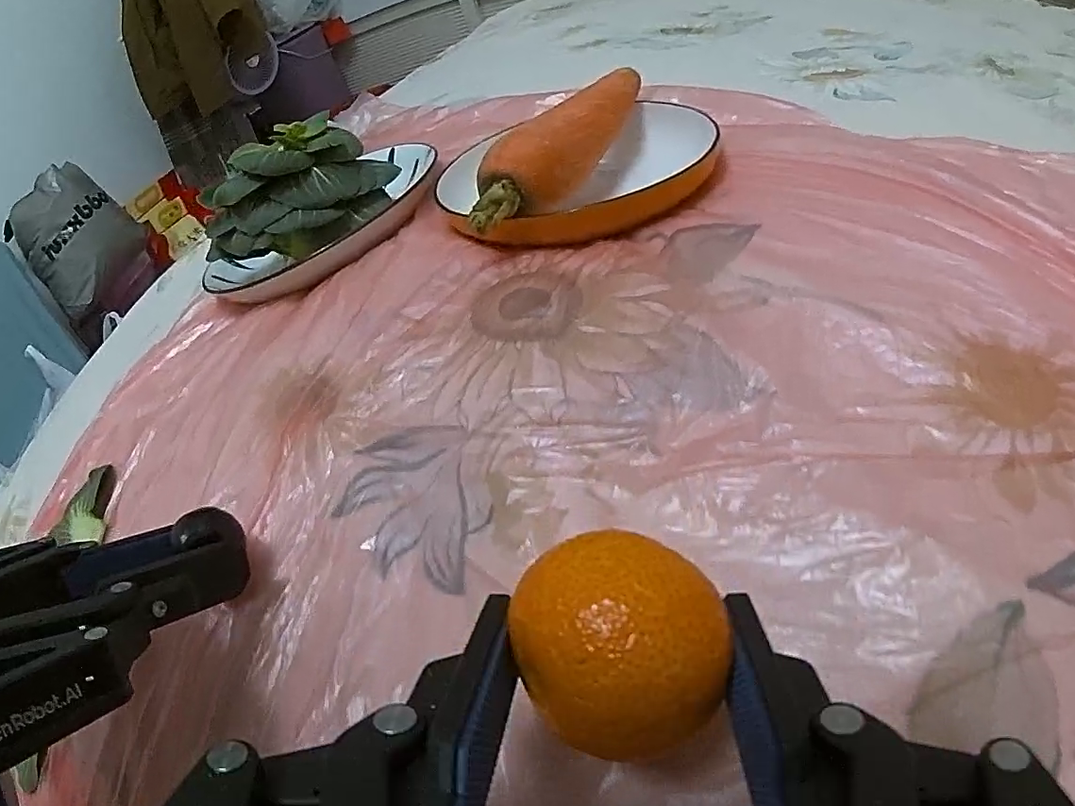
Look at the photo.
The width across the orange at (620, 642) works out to 3.8cm.
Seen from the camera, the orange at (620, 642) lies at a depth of 8.8cm.
